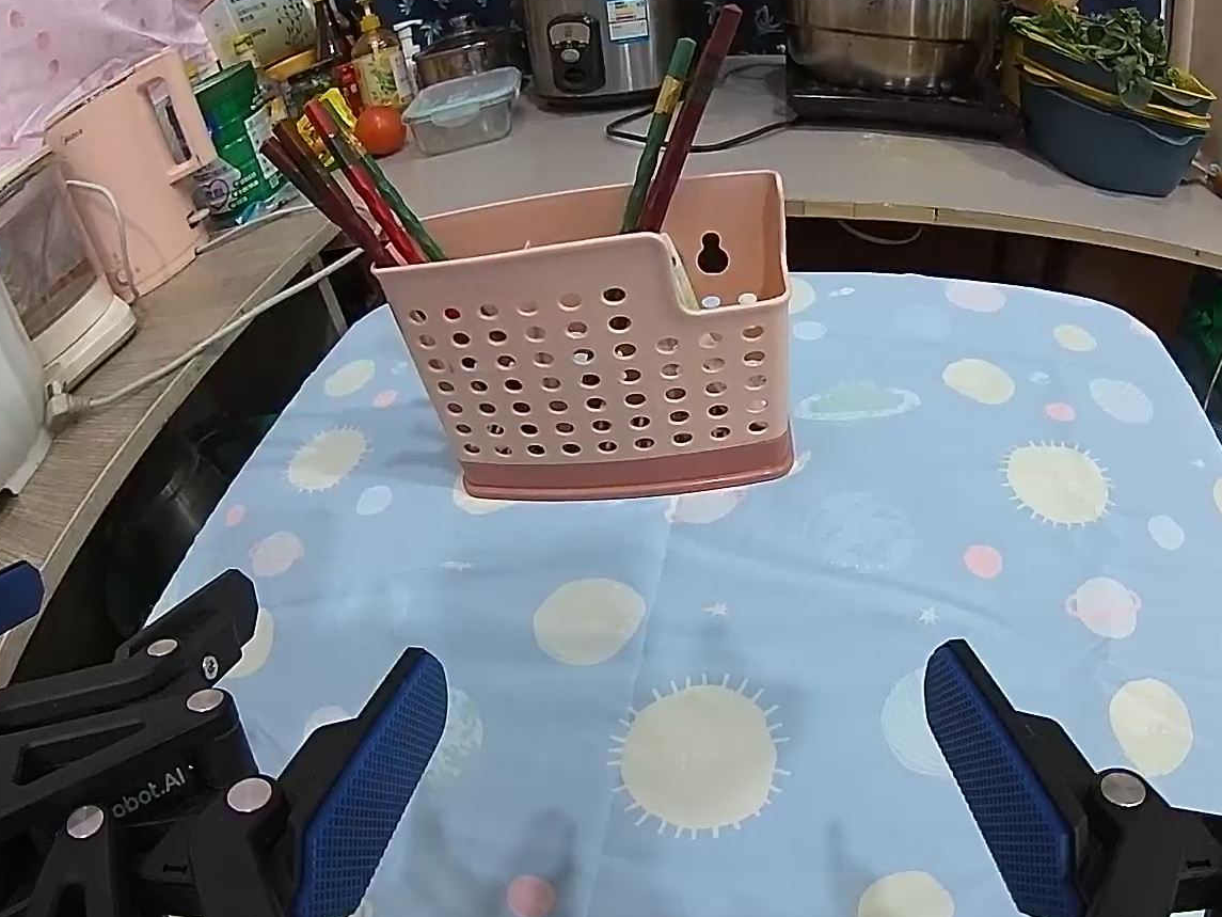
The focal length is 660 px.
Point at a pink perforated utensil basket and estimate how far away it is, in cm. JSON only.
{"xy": [568, 372], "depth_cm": 29.1}
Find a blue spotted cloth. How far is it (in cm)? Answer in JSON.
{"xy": [686, 882], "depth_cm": 20.9}
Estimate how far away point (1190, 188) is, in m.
0.576
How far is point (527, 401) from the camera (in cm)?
30.4
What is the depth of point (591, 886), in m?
0.210
